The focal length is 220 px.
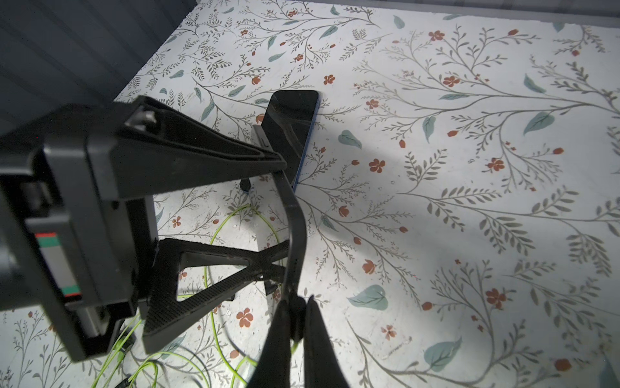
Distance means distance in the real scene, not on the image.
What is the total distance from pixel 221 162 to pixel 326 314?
0.166 metres

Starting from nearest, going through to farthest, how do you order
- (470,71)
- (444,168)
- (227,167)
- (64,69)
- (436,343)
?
(227,167)
(436,343)
(444,168)
(470,71)
(64,69)

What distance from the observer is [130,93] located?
41.0cm

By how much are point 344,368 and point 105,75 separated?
61.7 centimetres

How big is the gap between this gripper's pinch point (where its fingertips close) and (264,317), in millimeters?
132

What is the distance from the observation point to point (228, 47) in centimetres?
38.9

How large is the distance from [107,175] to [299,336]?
77mm

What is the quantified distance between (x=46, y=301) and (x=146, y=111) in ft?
0.236

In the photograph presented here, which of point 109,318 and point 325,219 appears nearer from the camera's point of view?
point 109,318

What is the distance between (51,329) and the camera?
259 millimetres

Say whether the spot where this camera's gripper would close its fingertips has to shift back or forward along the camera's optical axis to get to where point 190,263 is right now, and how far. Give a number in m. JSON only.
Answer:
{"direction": "forward", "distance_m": 0.054}

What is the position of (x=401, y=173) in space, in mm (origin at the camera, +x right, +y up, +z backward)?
(106, 17, -226)

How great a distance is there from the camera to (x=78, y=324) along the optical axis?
0.085 metres

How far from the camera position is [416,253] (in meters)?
0.196

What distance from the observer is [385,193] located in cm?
22.3

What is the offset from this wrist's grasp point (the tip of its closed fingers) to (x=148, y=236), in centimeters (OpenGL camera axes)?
(-8.7, 2.6, -2.8)

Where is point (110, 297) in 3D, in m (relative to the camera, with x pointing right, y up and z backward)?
(-0.071, -0.037, -0.081)

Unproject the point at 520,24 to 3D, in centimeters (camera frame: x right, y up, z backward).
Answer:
(26.2, 18.3, -25.8)

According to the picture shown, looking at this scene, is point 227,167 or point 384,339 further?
point 384,339

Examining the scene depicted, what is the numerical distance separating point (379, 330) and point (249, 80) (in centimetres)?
34.6

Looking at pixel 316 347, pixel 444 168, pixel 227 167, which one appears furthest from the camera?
pixel 444 168

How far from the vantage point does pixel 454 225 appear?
19.7 centimetres

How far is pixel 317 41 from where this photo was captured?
0.337 meters

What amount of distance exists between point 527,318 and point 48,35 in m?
0.713

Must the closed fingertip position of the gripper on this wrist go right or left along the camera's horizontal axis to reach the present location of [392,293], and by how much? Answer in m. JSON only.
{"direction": "right", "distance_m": 0.079}

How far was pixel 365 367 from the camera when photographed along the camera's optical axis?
0.572 ft
